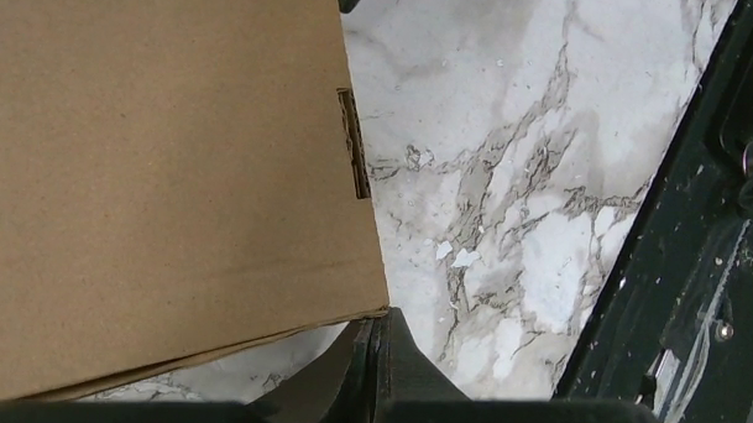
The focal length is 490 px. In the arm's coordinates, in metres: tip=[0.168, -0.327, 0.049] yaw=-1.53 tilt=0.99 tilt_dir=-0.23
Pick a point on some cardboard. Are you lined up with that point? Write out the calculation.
Cardboard: pixel (188, 213)
Where the gripper would land if lowered straight down: (343, 312)
Gap right in the picture ≈ -0.054 m
Gap up in the picture ≈ 0.027 m
Picture right, in the arm's axes = (cos(yaw), sin(yaw)) = (cos(-1.53), sin(-1.53)) = (0.041, -0.999)
Picture up, in the arm's axes = (-sin(yaw), cos(yaw)) = (0.999, 0.041)
Move = gap right × picture right + gap up × picture up = -0.054 × (0.041, -0.999) + 0.027 × (0.999, 0.041) = (0.025, 0.055) m
Goal = tip + move = (0.168, -0.327) + (0.025, 0.055) = (0.193, -0.272) m
Distance to move = √(0.025² + 0.055²) = 0.060 m
Lined up (within 0.02 m)? 0.060 ≥ 0.02, so no
